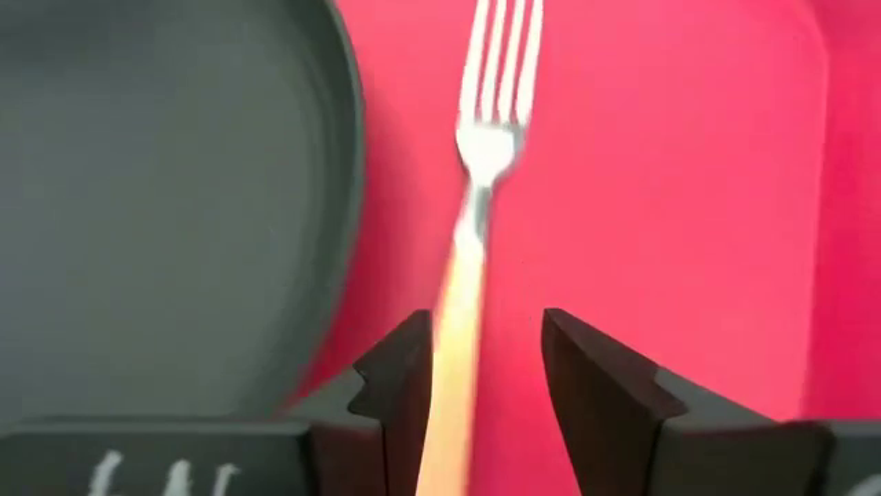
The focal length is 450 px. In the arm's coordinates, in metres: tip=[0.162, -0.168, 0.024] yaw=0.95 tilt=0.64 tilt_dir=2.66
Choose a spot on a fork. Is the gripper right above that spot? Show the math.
Fork: at (468, 262)
Going straight down, the gripper lands at: (486, 333)
Error right in the image ≈ -0.006 m
Error up in the image ≈ 0.022 m
Image right, in the arm's axes = (cos(yaw), sin(yaw)) = (cos(0.95), sin(0.95)) = (0.582, 0.813)
Image up, in the arm's axes = (-sin(yaw), cos(yaw)) = (-0.813, 0.582)
Move = error right × image right + error up × image up = -0.006 × (0.582, 0.813) + 0.022 × (-0.813, 0.582) = (-0.021, 0.008) m
New position = tip + move = (0.162, -0.168) + (-0.021, 0.008) = (0.141, -0.160) m
Distance to move = √((-0.021)² + 0.008²) = 0.022 m
Lined up (within 0.02 m)? 0.022 ≥ 0.02, so no
